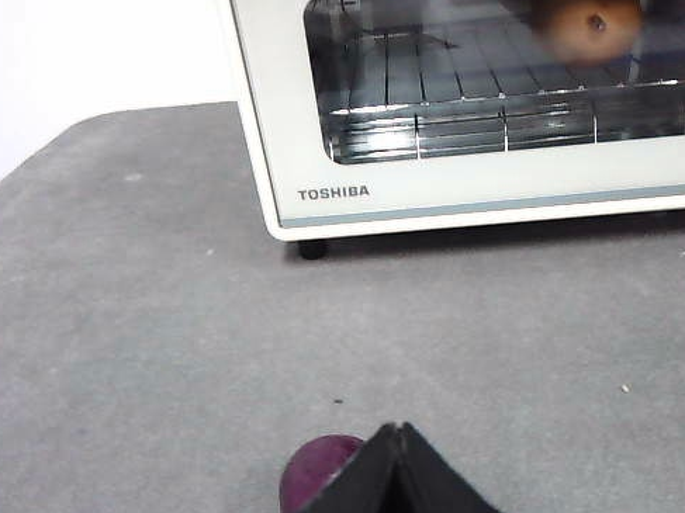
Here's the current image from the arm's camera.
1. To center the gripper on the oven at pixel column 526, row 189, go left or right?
Right
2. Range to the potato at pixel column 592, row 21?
Approx. 32.5 centimeters
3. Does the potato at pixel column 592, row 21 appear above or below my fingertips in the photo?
Above
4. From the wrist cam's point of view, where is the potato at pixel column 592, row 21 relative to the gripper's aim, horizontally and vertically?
Right: 9.8 centimeters and up: 9.7 centimeters
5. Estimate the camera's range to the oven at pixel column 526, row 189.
Approx. 37.5 centimeters
